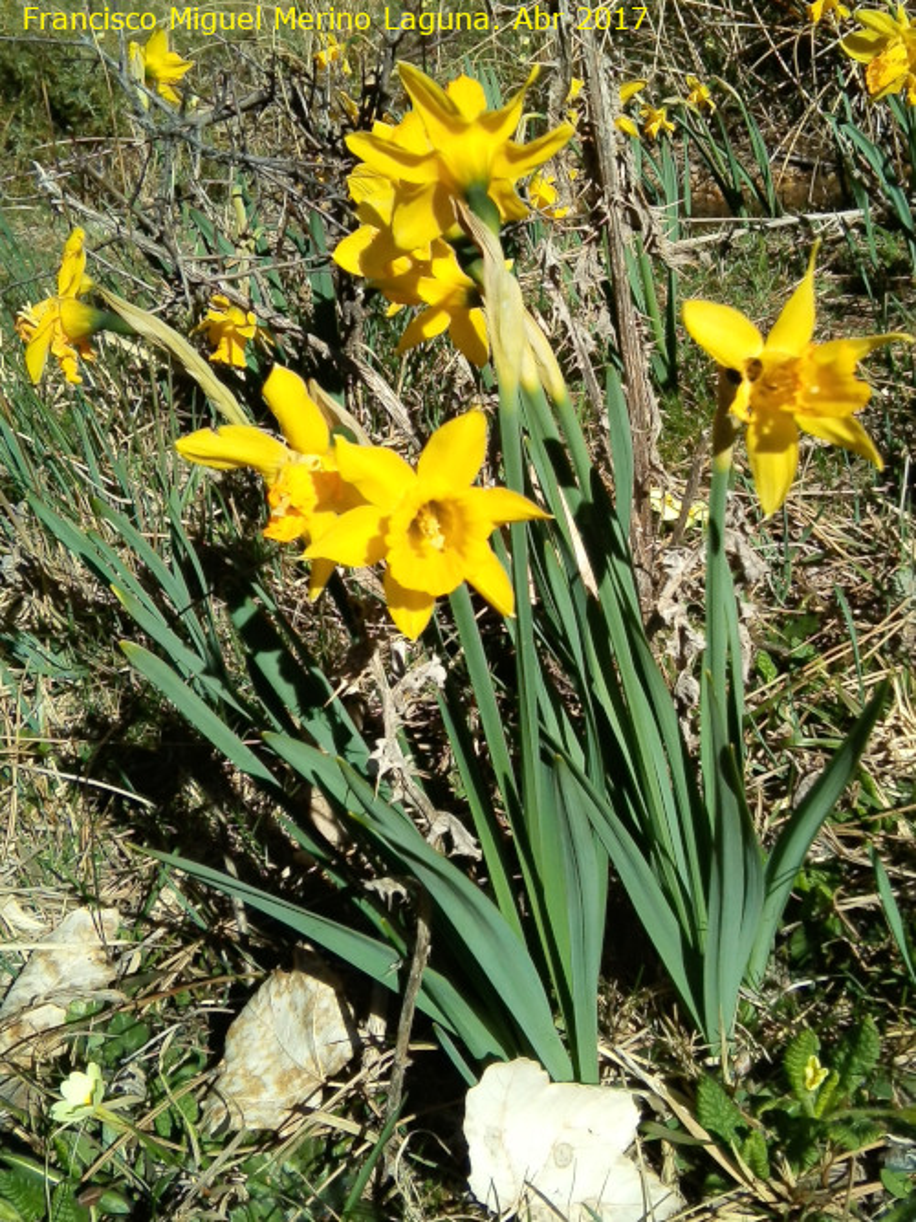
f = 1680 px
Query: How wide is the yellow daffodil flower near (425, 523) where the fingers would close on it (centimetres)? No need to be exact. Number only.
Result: 6
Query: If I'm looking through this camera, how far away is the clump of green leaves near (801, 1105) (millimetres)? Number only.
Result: 549
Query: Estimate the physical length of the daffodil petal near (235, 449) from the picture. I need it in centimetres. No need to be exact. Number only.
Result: 3
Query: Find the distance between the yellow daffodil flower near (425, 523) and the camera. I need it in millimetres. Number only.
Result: 468
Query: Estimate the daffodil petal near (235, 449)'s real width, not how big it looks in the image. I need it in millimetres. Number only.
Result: 13
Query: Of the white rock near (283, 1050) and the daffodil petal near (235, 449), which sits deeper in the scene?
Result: white rock
